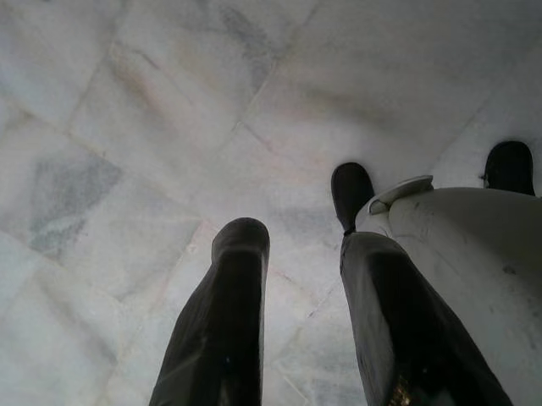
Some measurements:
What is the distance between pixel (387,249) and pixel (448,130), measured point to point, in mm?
567 mm
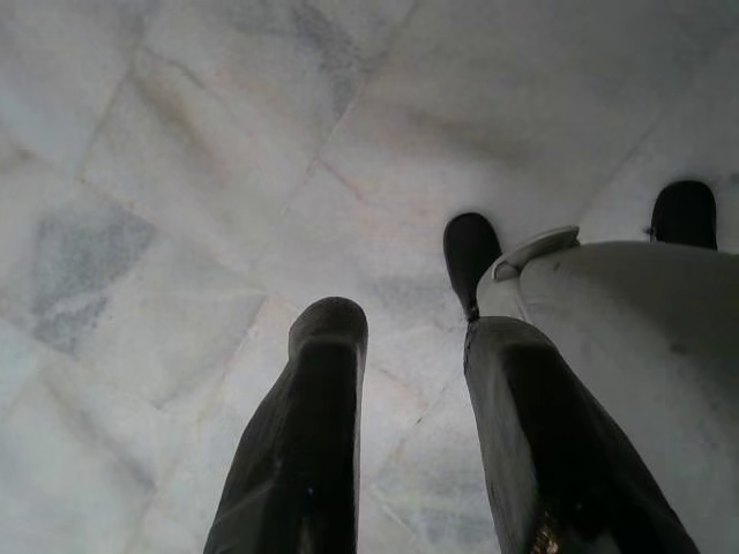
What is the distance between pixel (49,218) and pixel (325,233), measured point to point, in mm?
395 mm
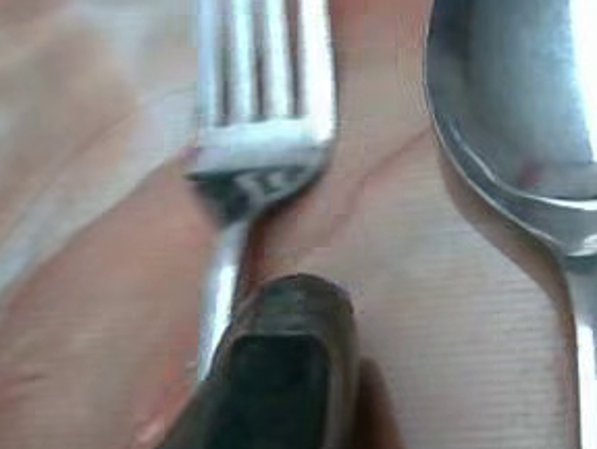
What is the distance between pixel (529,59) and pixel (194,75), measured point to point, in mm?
62 mm
